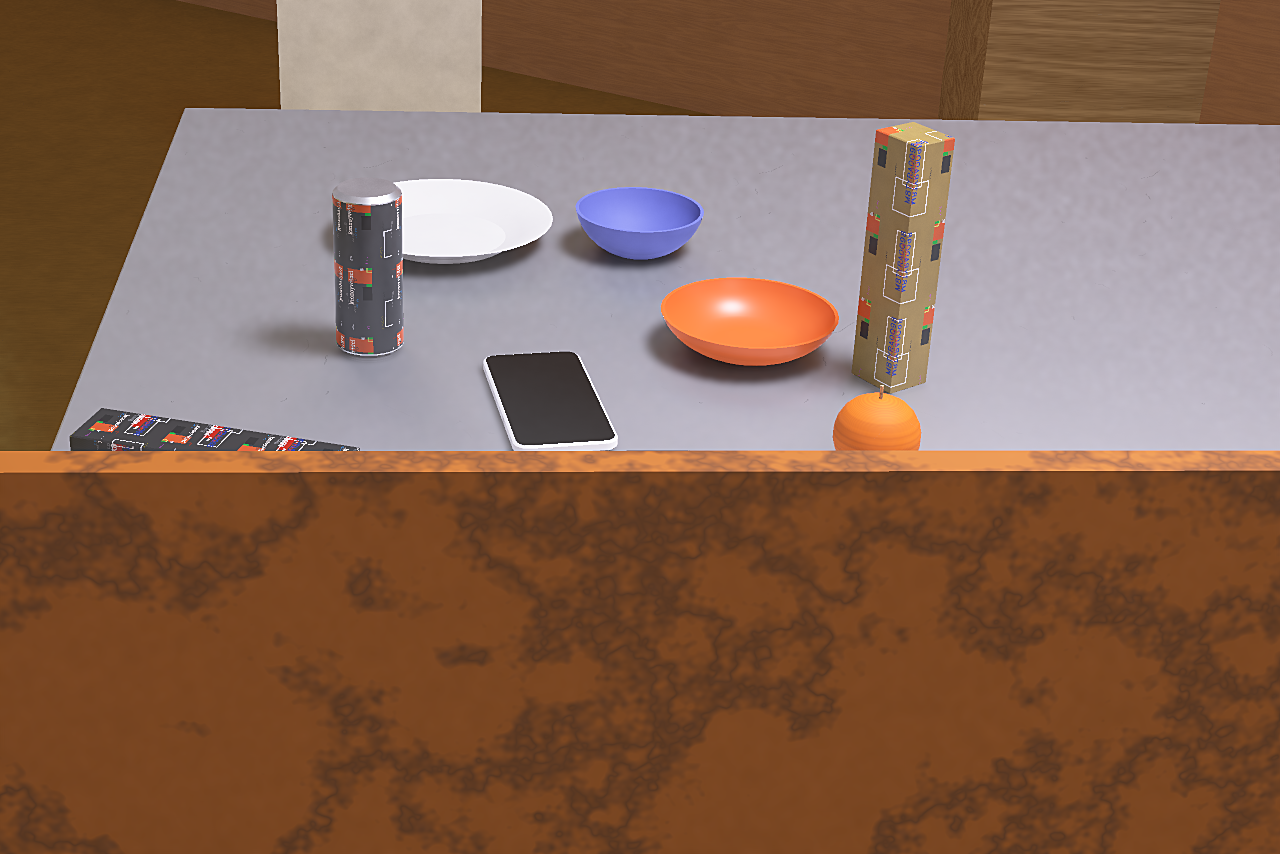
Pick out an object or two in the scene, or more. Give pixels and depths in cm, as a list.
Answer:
- bowl (639, 217): 181.3 cm
- box (902, 255): 148.0 cm

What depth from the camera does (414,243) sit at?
5.769 feet

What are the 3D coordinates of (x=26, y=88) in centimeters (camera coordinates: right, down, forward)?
(-145.9, -80.5, 467.1)

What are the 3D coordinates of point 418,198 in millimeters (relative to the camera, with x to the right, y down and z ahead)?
(-207, -214, 1837)

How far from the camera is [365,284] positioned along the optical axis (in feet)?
4.970

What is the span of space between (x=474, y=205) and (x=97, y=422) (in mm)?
573

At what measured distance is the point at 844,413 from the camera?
1389 mm

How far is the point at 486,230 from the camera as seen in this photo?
1.795m

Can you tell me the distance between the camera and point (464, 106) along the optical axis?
143.39 inches

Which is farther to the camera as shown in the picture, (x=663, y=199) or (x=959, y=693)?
(x=663, y=199)

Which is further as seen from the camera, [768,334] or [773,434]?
[768,334]

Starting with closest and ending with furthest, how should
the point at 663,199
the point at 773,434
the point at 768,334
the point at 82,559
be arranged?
the point at 82,559, the point at 773,434, the point at 768,334, the point at 663,199

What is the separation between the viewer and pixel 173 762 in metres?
0.915

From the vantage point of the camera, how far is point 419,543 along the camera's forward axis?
2.866 feet

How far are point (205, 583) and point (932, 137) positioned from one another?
2.523 ft

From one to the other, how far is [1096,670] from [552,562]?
268 millimetres

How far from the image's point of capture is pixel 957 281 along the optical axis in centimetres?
174.5

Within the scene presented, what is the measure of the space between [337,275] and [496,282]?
205mm
